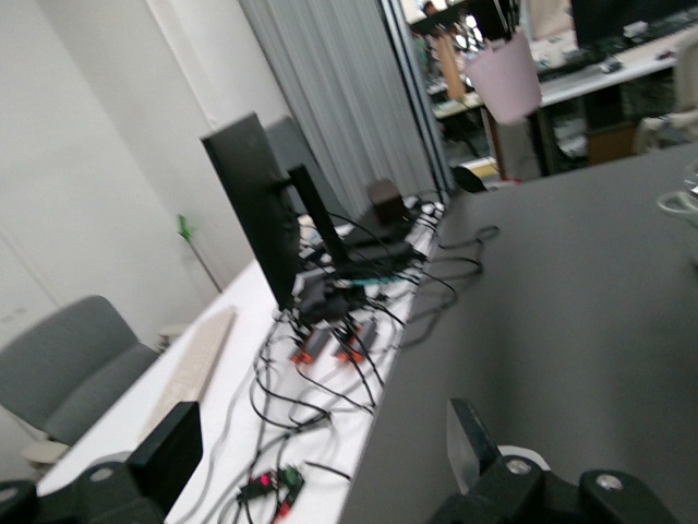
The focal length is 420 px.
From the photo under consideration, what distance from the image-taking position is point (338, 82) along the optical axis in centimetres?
238.7

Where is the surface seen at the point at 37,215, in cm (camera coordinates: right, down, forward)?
(-144.9, -23.4, 192.6)

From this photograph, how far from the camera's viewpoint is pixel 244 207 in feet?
2.283

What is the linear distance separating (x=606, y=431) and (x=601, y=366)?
0.351ft

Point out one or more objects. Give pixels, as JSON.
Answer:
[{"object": "cup", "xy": [502, 80]}]

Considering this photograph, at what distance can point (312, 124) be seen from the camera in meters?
2.580

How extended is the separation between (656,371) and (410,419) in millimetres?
324

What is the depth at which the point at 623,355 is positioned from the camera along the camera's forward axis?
0.570m

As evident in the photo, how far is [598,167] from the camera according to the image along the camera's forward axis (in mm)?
1105

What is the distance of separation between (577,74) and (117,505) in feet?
8.492

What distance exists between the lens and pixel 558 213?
38.50 inches

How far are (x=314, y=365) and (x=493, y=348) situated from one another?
13.52 inches

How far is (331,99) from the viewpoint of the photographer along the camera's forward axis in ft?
8.026

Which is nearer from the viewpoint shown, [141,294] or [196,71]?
[196,71]

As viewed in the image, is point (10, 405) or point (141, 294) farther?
point (141, 294)

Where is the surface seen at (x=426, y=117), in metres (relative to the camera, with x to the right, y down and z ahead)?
(0.212, -0.425, 1.202)

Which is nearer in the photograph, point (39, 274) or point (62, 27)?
point (39, 274)

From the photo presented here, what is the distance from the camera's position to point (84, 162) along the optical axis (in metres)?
2.149
